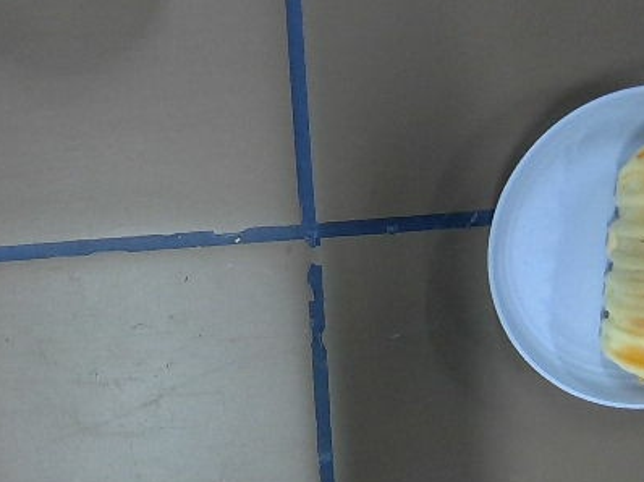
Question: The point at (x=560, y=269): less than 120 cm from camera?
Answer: Yep.

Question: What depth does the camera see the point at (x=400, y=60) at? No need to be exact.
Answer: Roughly 49 cm.

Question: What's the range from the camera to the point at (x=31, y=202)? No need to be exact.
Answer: Roughly 48 cm.

